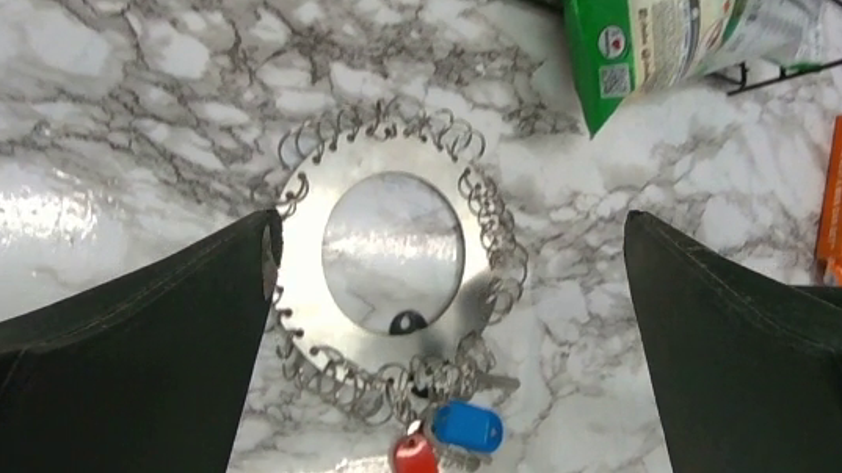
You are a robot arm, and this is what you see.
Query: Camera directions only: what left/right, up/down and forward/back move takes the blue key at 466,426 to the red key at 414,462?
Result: left 26 mm; down 11 mm; back 16 mm
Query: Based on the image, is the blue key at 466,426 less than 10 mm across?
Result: no
